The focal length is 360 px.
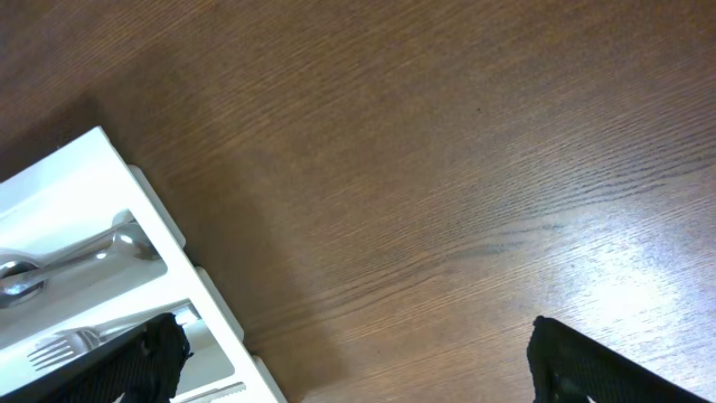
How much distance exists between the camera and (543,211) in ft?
0.94

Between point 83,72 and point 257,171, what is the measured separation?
176 millimetres

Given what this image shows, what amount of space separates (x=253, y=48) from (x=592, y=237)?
30.8 cm

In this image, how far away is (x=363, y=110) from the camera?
0.936ft

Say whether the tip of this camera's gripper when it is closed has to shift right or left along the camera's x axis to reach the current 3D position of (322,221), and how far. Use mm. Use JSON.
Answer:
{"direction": "left", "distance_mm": 28}

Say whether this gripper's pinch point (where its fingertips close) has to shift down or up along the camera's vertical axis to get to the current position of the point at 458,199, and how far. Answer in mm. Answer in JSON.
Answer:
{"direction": "up", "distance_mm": 35}

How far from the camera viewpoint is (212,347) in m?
0.37

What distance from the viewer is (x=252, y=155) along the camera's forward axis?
309mm

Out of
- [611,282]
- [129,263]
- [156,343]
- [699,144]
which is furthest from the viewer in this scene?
[129,263]

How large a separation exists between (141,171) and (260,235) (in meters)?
0.12

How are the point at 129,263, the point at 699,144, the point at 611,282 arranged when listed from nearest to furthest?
the point at 699,144, the point at 611,282, the point at 129,263

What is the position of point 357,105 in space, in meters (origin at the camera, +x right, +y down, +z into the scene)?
(0.002, -0.074, 0.285)

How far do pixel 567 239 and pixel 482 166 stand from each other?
92 mm

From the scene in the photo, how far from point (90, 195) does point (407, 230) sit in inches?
11.29

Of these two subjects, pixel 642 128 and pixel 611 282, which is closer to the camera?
pixel 642 128

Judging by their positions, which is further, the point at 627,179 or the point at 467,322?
the point at 467,322

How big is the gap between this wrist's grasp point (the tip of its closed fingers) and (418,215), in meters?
0.21

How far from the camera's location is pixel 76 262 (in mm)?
357

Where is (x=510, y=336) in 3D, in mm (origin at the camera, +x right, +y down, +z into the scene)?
(138, 121, 320)

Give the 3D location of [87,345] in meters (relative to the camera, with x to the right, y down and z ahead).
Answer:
(-0.280, 0.152, 0.376)

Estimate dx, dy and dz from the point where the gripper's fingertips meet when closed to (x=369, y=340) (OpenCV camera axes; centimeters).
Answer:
(1.4, 9.8, 24.7)

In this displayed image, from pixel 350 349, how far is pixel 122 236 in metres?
0.24

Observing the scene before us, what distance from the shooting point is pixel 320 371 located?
36.0 cm

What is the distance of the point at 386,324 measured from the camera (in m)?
0.34

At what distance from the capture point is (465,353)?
0.33m

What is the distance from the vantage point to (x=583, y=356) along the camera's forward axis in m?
0.07
